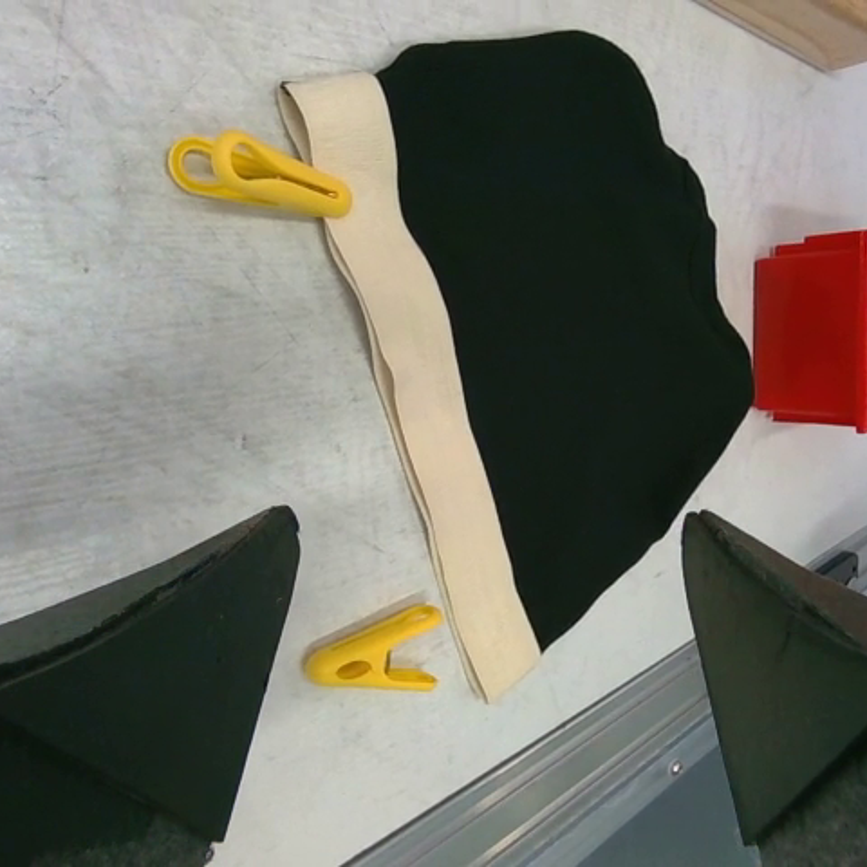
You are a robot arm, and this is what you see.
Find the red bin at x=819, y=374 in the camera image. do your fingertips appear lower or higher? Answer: lower
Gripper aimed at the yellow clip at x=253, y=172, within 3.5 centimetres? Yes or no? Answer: no
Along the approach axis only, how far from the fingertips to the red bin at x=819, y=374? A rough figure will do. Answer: 24 centimetres
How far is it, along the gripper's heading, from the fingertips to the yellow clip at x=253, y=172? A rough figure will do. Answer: 12 centimetres
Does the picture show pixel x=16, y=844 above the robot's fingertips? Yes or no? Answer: no
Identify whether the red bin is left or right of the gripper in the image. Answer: right
